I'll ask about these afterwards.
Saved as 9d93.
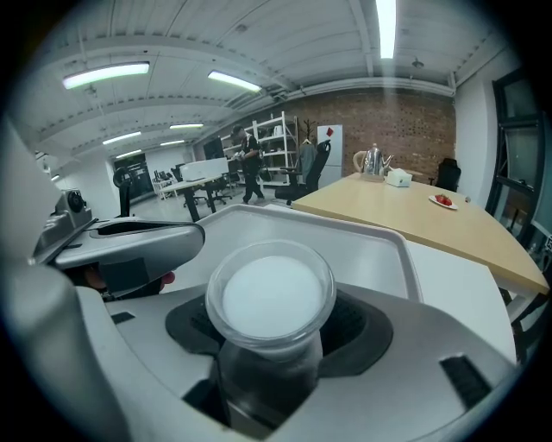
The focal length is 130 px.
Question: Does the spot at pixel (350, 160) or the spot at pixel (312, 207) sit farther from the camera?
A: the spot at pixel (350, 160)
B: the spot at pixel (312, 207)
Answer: A

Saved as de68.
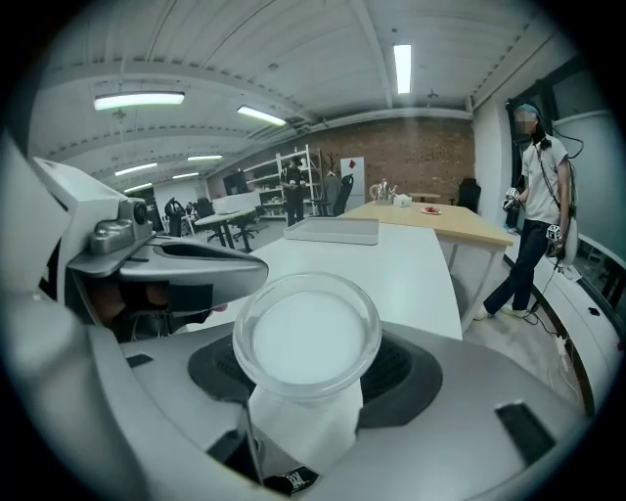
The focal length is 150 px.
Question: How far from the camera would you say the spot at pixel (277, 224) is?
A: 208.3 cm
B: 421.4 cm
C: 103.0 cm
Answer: B

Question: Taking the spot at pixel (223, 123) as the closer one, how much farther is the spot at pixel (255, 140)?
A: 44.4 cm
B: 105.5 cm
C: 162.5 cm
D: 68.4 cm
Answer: B

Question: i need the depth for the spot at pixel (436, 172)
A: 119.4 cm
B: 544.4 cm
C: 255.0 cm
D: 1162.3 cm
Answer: C

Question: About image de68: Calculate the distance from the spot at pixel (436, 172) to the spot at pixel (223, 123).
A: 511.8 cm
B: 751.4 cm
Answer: A

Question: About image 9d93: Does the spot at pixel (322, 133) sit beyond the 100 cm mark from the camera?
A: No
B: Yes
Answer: B

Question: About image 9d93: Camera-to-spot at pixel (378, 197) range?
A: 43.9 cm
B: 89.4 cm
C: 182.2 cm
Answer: A

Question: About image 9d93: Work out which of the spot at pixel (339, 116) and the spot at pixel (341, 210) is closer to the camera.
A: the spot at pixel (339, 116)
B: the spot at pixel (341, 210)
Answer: B

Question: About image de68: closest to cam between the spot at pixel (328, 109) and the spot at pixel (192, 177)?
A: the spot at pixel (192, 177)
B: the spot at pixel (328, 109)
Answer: B

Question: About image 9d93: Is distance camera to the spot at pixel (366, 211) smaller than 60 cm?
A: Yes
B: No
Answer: A

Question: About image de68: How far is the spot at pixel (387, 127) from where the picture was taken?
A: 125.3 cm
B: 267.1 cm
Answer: B

